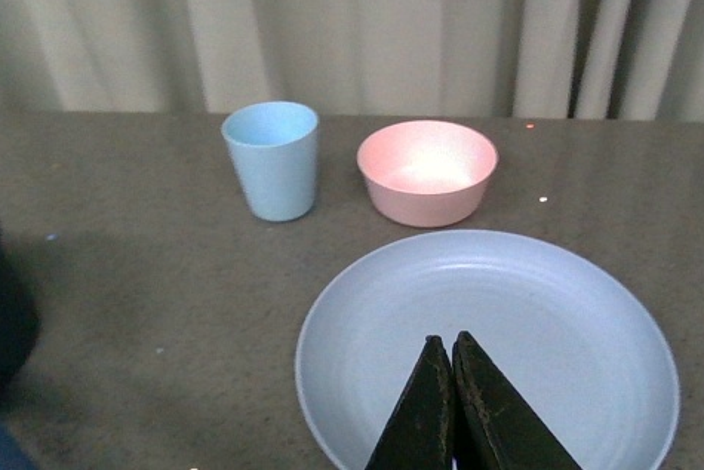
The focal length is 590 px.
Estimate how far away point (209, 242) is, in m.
0.49
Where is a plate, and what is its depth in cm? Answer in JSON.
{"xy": [572, 340], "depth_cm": 38.6}
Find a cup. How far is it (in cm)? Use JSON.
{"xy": [273, 165], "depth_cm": 46.1}
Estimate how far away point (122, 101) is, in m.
0.68
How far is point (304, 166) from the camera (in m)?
0.48
